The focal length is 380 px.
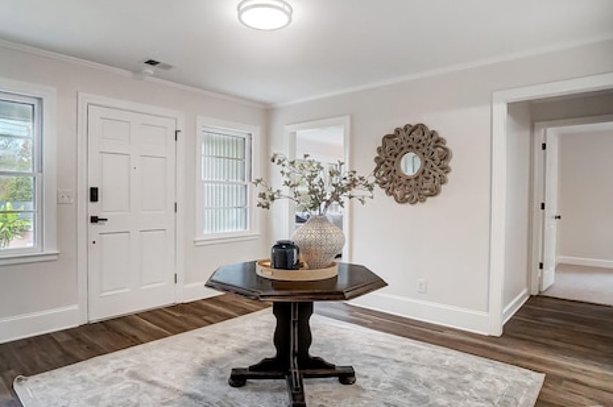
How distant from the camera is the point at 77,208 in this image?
11.1 feet

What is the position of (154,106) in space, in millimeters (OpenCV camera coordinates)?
(-1589, -1019, 3906)

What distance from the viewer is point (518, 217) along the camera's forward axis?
415 centimetres

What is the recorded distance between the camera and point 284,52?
3.14m

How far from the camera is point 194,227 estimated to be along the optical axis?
14.2ft

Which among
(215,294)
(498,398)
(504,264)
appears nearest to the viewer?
(498,398)

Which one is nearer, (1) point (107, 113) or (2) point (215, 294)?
(1) point (107, 113)

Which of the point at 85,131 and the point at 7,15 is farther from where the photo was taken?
the point at 85,131

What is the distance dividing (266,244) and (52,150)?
8.89ft

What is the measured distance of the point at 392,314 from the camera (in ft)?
12.6

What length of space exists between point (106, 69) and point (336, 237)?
9.28 feet

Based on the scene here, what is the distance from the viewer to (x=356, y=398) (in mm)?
2198

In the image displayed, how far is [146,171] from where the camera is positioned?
3.87 metres

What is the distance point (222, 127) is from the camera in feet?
15.0

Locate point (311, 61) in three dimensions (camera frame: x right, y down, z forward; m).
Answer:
(0.04, -1.27, 3.35)

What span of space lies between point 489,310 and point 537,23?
228cm

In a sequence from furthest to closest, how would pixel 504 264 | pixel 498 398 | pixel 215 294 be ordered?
pixel 215 294
pixel 504 264
pixel 498 398

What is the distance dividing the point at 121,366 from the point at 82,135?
6.84 feet

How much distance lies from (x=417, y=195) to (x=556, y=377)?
1.80 meters

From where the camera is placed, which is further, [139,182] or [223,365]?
[139,182]

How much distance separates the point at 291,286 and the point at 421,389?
3.49 ft

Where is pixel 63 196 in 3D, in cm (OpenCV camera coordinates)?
(-215, -6, 329)

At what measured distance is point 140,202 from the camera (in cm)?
383
